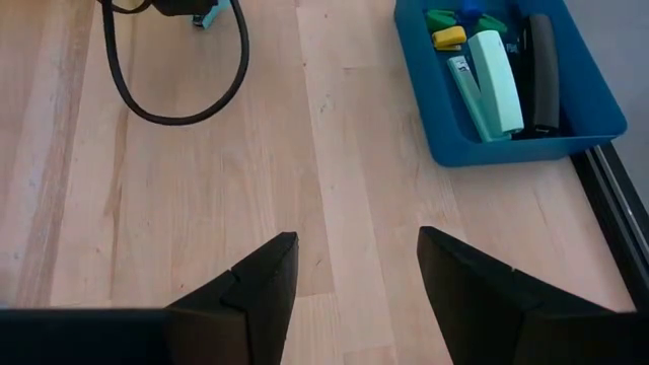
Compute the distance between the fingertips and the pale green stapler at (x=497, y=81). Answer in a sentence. The pale green stapler at (x=497, y=81) is 31.8 cm away.
